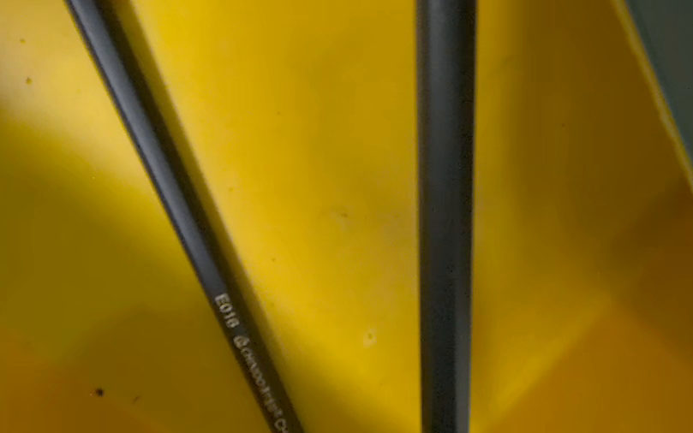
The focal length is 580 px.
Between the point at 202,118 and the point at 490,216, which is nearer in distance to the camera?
the point at 202,118

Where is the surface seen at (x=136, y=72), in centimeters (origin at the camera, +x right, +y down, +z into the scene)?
(-4.1, -2.8, 12.3)

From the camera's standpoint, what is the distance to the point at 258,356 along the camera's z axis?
0.494 ft

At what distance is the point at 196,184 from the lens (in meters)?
0.137

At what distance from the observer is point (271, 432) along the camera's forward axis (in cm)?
16.4

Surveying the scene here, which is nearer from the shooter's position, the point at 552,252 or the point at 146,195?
the point at 146,195

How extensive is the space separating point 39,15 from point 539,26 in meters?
0.111

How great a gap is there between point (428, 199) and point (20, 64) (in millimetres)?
92

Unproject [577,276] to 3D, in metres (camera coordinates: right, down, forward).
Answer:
(0.074, 0.018, 0.175)

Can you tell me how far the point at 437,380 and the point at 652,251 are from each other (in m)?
0.127

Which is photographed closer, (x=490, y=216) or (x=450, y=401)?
(x=450, y=401)

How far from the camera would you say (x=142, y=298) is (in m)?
0.146

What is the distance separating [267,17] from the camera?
12.7 centimetres

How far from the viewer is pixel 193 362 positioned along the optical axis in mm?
155

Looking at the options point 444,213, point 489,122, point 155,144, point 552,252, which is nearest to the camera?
point 444,213

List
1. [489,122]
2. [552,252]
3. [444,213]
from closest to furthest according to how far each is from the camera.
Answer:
[444,213], [489,122], [552,252]

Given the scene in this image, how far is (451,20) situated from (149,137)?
8.1 centimetres

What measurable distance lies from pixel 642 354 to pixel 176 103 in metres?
0.142

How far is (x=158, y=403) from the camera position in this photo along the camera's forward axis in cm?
15.8

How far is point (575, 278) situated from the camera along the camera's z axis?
175mm

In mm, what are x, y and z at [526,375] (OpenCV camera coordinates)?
(59, 48, 184)

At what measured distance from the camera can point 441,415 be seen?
0.086 m

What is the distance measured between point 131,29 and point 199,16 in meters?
0.013
